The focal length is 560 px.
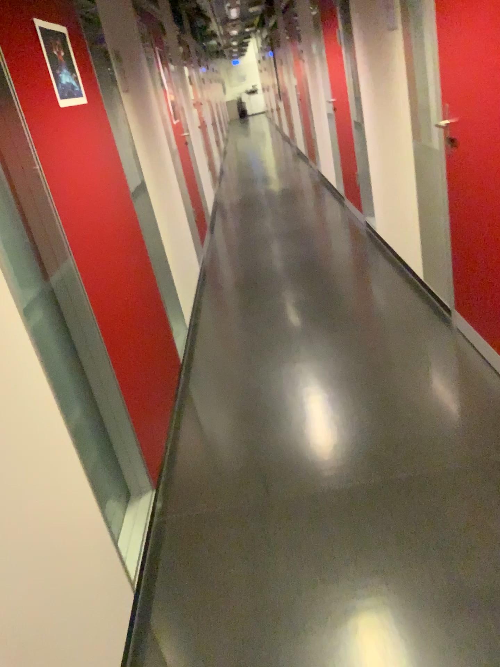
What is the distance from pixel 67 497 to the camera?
1395 millimetres

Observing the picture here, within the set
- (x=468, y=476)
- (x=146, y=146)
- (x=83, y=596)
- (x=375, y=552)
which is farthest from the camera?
(x=146, y=146)

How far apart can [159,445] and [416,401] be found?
113cm

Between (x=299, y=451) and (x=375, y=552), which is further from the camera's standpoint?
(x=299, y=451)

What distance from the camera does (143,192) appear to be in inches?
124

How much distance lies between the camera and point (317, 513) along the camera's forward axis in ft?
6.41

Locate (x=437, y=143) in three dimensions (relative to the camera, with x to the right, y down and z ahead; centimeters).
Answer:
(87, -85, 258)

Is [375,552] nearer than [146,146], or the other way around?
[375,552]

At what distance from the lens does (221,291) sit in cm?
424

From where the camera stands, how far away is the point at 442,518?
1.82m

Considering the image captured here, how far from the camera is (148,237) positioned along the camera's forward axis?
10.2 ft

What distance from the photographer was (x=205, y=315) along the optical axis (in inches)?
152

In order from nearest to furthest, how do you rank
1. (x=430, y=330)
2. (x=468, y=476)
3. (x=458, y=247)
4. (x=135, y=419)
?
1. (x=468, y=476)
2. (x=135, y=419)
3. (x=458, y=247)
4. (x=430, y=330)

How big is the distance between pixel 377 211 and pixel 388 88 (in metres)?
1.08

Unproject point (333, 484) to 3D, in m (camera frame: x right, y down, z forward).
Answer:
(0.31, 0.59, 2.07)

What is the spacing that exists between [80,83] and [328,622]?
7.01 ft

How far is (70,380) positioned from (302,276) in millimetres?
2723

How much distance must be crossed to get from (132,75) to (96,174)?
5.48ft

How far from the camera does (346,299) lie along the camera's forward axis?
3633 mm

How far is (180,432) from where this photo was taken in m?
2.60

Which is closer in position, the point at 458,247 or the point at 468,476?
the point at 468,476

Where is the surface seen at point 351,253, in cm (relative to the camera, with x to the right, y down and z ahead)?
(84, -60, 453)

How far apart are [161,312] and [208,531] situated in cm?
132
